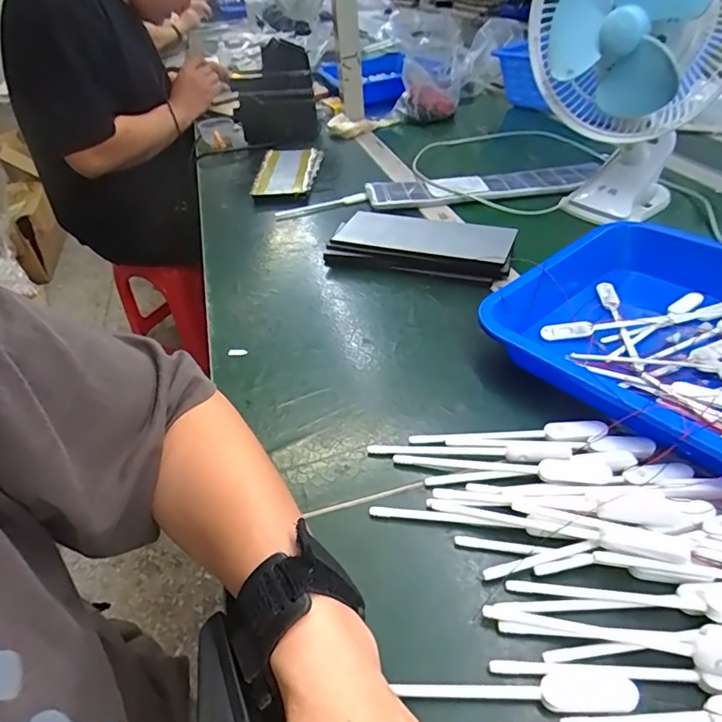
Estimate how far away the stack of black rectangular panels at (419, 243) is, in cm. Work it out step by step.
Edge pixels: (330, 238), (511, 259)
Actual size ≈ 21.4 cm
Size in the image = √((511 - 330)² + (259 - 238)²) = 182 px
Focal length ≈ 500 px
Depth = focal length × actual size / size in the image = 500 × 21.4 / 182 = 58.8 cm
